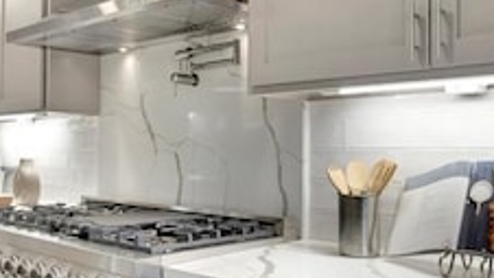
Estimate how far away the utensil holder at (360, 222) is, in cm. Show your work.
Opposite edges: (357, 195), (357, 257)
True size ≈ 17.5 cm
Size in the image = 257 - 195 = 62 px
Focal length ≈ 600 px
Depth = focal length * true size / size in the image = 600 * 17.5 / 62 = 169.4 cm
